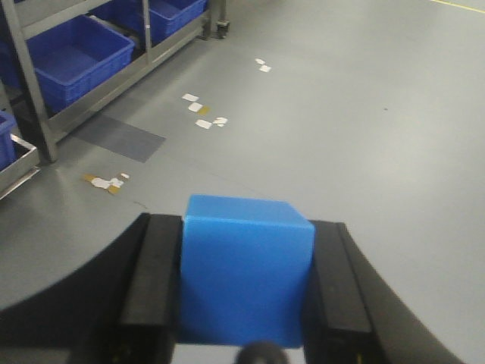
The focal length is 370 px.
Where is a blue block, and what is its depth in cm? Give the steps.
Pixel: (248, 248)
Edges: (240, 344), (251, 199)
Size in the image = √((251 − 240)² + (344 − 199)²) = 145 px
Physical size ≈ 4.3 cm
Depth = focal length × physical size ÷ size in the image = 370 × 4.3 ÷ 145 = 11.0 cm
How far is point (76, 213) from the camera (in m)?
1.284
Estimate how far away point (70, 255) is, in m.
1.187
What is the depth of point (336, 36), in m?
2.466
